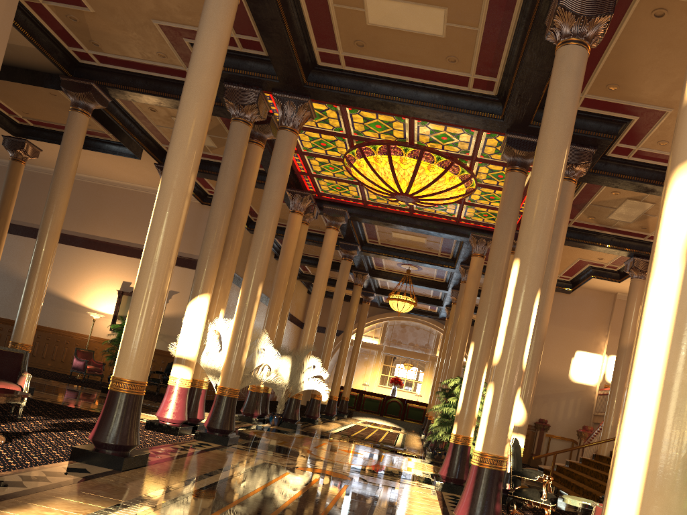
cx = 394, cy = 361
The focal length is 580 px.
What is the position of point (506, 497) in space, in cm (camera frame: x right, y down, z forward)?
(186, 214, 913)

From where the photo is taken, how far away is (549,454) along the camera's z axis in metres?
12.2

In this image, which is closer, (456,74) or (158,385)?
(456,74)

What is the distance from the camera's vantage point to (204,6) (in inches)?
253

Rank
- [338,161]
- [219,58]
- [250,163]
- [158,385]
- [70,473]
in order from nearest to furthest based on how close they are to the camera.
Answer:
[70,473], [219,58], [250,163], [338,161], [158,385]

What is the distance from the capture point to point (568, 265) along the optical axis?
17.5 meters

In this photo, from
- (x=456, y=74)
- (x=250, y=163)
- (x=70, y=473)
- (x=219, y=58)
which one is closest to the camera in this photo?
(x=70, y=473)

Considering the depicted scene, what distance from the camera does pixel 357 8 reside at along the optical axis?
7.67 meters

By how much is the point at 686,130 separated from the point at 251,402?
13.1m

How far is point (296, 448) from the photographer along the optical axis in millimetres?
10926

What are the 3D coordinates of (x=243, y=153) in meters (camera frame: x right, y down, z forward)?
(-2.53, -3.55, 9.95)

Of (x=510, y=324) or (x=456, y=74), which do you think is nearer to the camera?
(x=510, y=324)

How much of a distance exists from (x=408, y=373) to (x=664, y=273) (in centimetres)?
2935

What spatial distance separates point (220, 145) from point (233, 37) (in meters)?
4.79

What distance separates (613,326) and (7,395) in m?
18.0

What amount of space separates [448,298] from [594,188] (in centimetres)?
1308

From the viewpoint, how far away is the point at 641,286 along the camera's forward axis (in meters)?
14.5

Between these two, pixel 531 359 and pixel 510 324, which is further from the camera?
pixel 531 359

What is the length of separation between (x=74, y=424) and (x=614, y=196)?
10643 millimetres

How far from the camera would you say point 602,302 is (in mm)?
20111

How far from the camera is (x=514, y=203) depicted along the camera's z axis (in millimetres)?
9570

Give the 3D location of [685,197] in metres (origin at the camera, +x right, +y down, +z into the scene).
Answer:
(1.01, -0.57, 2.01)

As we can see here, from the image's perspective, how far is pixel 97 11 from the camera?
354 inches
